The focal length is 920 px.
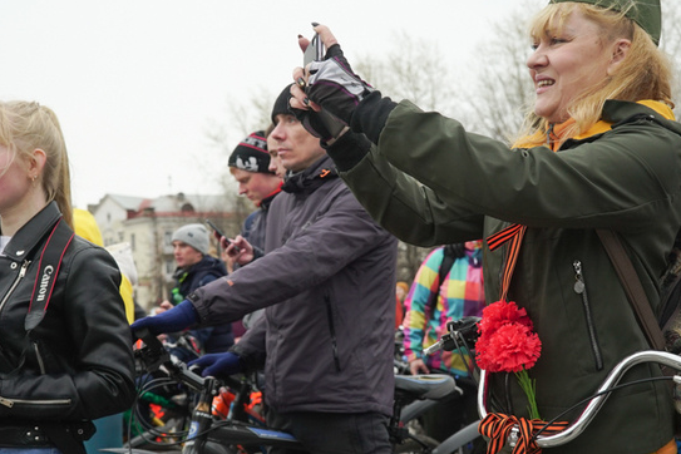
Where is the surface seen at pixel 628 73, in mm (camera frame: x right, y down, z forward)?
(733, -390, 2343)

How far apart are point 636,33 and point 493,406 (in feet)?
3.42

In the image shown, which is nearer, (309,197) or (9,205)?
(9,205)

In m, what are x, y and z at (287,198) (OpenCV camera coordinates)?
(-0.24, -0.13, 4.18)

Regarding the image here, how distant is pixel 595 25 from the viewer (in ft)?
7.80

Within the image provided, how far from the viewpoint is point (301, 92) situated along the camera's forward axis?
233 centimetres

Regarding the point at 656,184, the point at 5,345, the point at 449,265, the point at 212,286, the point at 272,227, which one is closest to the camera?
the point at 656,184

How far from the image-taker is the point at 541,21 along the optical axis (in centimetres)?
244

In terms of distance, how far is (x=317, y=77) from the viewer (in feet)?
7.09

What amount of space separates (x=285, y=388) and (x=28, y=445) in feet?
4.47

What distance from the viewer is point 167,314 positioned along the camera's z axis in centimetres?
331

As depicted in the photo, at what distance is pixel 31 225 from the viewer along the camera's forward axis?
2.76 metres

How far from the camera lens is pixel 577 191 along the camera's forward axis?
1.99 m

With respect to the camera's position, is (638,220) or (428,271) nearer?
(638,220)

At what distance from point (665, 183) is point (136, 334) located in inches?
75.1

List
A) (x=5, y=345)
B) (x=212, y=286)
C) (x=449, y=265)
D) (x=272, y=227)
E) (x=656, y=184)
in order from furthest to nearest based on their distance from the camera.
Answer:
(x=449, y=265)
(x=272, y=227)
(x=212, y=286)
(x=5, y=345)
(x=656, y=184)

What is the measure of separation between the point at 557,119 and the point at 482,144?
586mm

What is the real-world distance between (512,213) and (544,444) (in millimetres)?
572

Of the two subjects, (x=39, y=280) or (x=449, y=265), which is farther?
(x=449, y=265)

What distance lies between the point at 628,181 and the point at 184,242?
633 cm

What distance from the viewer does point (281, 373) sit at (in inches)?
149

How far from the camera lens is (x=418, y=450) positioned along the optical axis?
5010mm

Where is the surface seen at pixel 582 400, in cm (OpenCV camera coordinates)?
(55, 40, 212)
